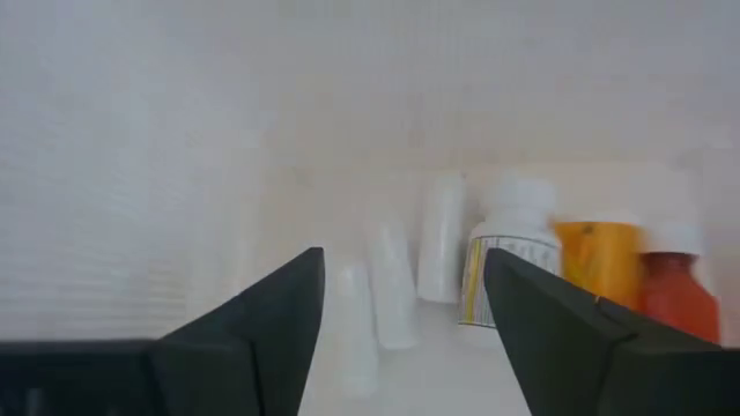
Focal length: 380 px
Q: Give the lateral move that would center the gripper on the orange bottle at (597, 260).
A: right 12.0 cm
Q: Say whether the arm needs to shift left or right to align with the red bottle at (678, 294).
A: right
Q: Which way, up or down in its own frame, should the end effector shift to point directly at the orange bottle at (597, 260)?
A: down
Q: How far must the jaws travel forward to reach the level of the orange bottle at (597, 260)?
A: 9.4 cm
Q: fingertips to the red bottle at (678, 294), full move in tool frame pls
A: right 15.4 cm, then down 5.7 cm, then forward 7.3 cm
